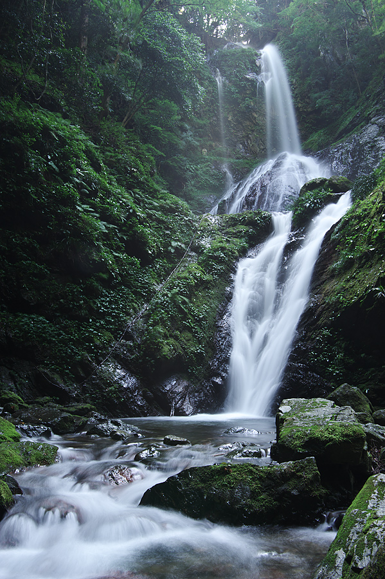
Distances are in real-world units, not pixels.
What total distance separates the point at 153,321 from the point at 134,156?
7.91m

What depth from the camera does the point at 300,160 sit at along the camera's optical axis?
17906 millimetres

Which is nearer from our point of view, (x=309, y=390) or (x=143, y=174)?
(x=309, y=390)

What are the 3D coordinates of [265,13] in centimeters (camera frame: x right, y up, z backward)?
(681, 2561, -3050)

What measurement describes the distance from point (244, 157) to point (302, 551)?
74.9ft

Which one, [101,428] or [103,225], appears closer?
[101,428]

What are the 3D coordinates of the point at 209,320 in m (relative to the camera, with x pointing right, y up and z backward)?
(0.51, -0.95, -10.00)

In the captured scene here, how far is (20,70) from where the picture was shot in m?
9.98

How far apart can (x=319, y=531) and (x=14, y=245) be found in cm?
813

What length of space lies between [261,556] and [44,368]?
597 centimetres

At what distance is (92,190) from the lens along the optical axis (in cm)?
998

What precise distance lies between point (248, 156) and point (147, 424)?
2016cm

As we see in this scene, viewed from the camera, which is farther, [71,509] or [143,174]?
[143,174]

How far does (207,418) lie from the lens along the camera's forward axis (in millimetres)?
7750

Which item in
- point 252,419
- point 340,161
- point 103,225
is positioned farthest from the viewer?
point 340,161

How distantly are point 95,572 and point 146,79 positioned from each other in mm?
16440

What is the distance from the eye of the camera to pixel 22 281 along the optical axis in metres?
7.78

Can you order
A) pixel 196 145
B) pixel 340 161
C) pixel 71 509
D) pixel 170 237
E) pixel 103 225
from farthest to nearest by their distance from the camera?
pixel 196 145 > pixel 340 161 > pixel 170 237 > pixel 103 225 > pixel 71 509

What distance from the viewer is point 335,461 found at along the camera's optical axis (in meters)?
3.53

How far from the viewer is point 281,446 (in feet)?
12.9

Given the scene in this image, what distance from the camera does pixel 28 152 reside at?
848cm

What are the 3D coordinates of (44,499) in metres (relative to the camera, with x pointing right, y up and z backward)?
(-1.63, -2.30, -3.59)

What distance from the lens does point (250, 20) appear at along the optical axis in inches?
1145
